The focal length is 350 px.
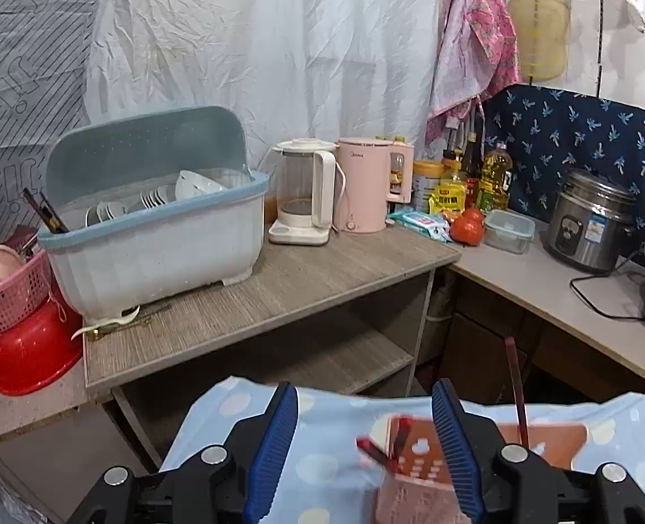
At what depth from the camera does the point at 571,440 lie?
0.230m

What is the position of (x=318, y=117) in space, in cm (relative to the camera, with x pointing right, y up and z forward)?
(-1.9, 39.7, 90.8)

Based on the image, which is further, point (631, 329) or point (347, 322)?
point (347, 322)

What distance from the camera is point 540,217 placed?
116.4cm

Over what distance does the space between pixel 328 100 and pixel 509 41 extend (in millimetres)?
771

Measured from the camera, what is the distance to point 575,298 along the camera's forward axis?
652mm

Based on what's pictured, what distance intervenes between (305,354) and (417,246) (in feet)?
1.428

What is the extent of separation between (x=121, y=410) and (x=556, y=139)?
4.739 ft

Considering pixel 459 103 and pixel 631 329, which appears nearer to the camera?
pixel 631 329

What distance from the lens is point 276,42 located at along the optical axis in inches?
27.92

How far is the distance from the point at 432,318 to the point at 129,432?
2.838ft

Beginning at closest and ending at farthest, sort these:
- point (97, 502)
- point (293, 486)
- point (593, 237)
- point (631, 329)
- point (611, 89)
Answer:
point (97, 502) < point (293, 486) < point (631, 329) < point (593, 237) < point (611, 89)

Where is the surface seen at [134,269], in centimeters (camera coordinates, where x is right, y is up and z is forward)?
(-29.6, -0.6, 49.2)

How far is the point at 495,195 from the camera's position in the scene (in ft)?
3.318

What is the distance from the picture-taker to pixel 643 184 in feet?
2.450

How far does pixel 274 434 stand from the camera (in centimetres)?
9.0

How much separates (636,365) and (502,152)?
75.3cm

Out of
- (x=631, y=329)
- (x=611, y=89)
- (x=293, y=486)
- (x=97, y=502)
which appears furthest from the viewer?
(x=611, y=89)

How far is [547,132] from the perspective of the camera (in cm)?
101.0

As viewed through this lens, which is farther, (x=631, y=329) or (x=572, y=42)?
(x=572, y=42)

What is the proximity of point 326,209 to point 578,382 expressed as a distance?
72.8 centimetres

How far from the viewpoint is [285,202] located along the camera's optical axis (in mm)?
858

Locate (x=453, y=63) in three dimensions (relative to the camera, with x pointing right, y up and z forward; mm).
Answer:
(435, 719, 1034)
